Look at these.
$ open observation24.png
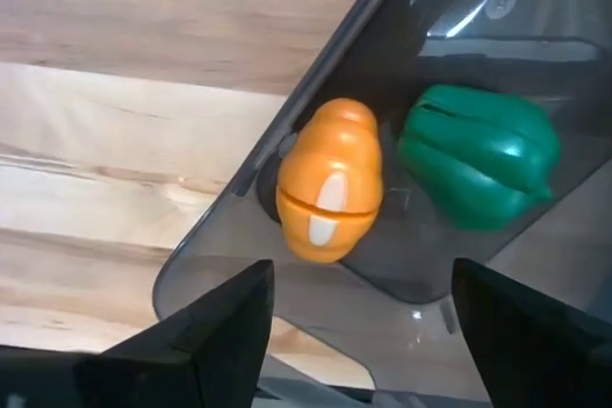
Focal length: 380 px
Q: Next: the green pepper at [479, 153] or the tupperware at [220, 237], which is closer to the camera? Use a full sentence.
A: In this photo, of the green pepper at [479, 153] and the tupperware at [220, 237], the one closer to the camera is the green pepper.
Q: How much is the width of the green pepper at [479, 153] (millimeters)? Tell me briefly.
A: For the green pepper at [479, 153], the width is 52 mm.
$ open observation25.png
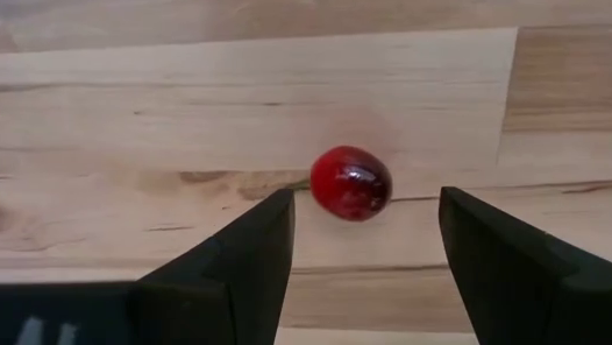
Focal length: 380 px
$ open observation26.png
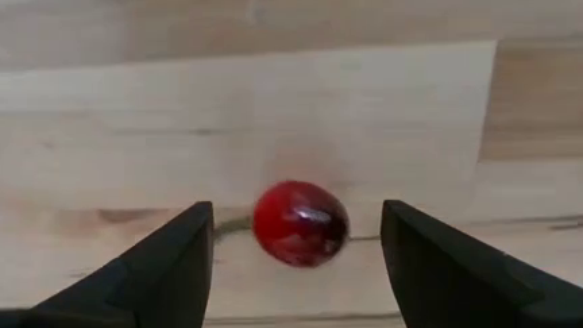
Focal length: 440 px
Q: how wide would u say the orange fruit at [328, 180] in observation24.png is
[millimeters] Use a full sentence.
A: The width across the orange fruit at [328, 180] in observation24.png works out to 40 mm.
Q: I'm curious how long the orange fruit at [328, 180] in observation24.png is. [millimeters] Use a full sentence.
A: In real life, the orange fruit at [328, 180] in observation24.png is about 65 mm long.
